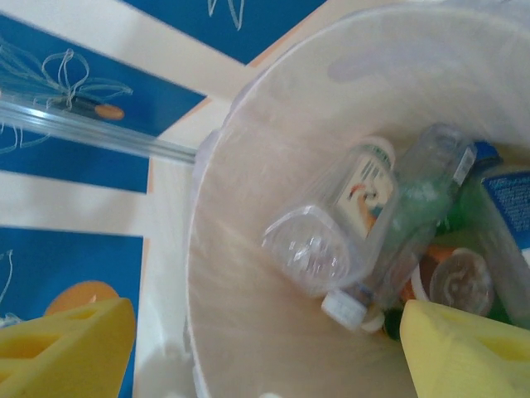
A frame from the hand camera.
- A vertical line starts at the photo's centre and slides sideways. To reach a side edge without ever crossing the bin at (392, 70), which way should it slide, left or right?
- left
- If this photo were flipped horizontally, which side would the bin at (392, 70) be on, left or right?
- left
